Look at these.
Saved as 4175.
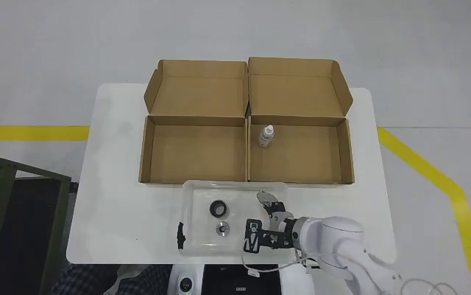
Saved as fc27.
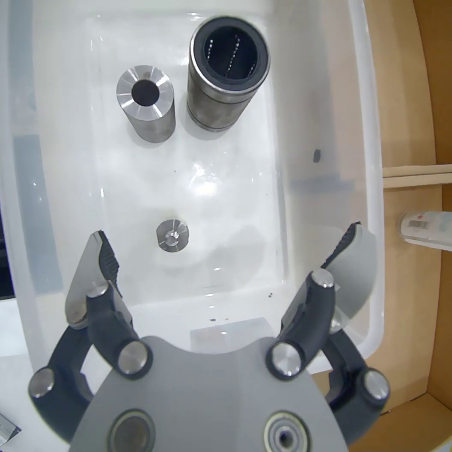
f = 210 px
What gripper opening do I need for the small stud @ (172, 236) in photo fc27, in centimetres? 2.3
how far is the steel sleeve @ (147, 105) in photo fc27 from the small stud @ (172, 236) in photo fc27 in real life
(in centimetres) 9.3
